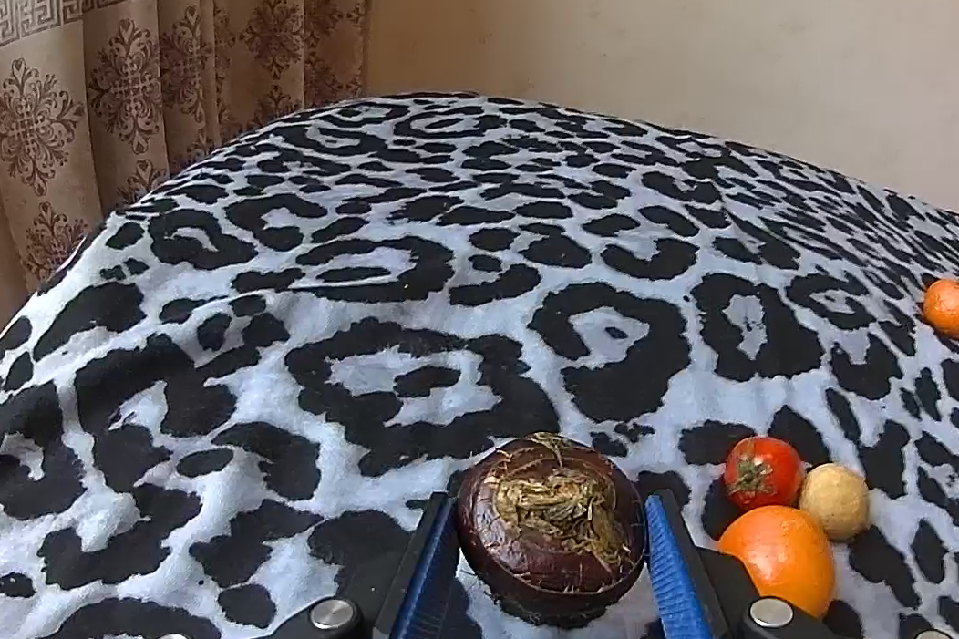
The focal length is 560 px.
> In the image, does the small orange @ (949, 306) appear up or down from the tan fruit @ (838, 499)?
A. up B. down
A
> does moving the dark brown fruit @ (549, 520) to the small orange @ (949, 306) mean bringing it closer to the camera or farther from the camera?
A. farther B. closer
A
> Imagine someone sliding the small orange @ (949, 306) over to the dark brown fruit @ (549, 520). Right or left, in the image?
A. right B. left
B
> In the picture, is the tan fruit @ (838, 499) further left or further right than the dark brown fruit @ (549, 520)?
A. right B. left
A
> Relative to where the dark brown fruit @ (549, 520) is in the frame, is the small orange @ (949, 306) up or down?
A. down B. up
B
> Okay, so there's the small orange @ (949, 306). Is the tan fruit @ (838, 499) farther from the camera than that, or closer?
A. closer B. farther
A
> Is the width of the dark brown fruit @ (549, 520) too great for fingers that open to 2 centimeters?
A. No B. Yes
B
